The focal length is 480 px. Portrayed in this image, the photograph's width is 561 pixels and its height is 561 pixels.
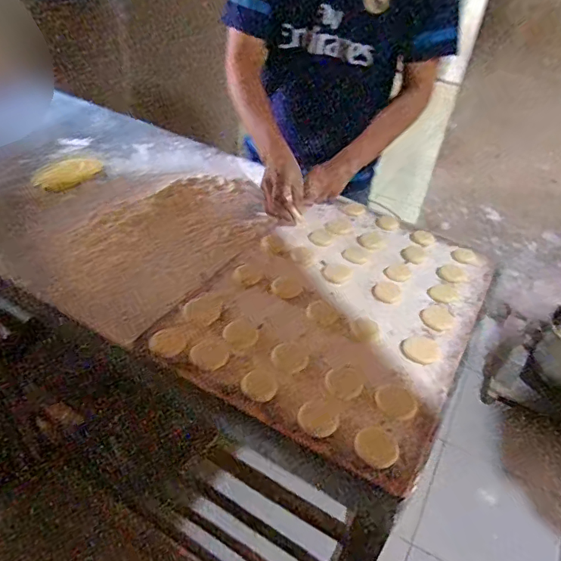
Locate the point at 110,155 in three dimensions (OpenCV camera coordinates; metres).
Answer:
(-0.428, -0.315, 1.213)

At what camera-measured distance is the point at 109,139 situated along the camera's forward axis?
1.255 m

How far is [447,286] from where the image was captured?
88.6 cm

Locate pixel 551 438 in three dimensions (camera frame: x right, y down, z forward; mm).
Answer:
(1006, 585, 1788)

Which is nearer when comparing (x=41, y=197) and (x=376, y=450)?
(x=376, y=450)

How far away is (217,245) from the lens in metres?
0.971

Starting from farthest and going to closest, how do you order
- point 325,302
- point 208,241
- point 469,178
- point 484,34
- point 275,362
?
1. point 469,178
2. point 484,34
3. point 208,241
4. point 325,302
5. point 275,362

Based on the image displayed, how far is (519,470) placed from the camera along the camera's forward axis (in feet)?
5.877

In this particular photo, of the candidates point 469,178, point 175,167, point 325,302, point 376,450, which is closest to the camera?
point 376,450

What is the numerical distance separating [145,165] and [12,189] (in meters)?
0.303

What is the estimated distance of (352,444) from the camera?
606 mm

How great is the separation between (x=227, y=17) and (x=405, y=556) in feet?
4.893

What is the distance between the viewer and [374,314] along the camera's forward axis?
81.5 centimetres

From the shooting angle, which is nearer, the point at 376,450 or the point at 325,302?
the point at 376,450

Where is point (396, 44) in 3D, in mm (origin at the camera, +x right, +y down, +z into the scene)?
(257, -521, 1066)

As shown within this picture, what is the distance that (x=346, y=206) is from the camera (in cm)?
107.5

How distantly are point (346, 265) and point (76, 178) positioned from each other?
664 millimetres

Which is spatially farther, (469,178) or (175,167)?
(469,178)

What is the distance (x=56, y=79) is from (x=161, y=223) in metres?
0.703

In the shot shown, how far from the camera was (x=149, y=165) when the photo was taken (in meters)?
1.202

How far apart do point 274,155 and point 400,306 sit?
15.68 inches

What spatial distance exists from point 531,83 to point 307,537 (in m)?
1.662

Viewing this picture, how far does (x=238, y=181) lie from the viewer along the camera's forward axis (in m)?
1.134
